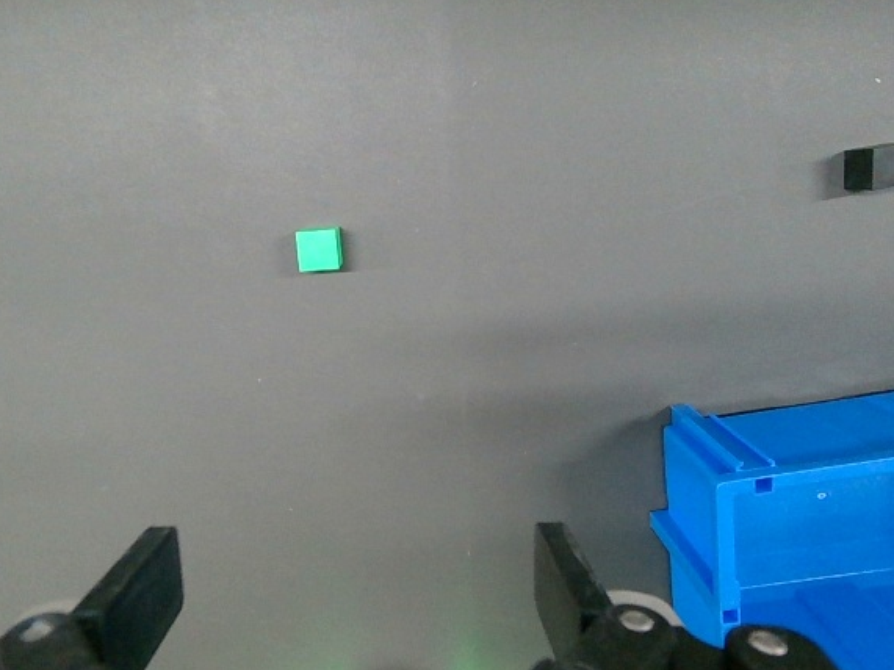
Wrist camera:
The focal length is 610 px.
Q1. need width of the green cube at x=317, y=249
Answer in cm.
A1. 4.1

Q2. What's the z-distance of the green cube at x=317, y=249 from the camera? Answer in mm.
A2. 532

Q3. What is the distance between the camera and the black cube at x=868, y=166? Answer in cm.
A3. 52.9

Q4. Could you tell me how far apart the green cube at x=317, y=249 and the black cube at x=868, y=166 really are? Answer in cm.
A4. 49.0

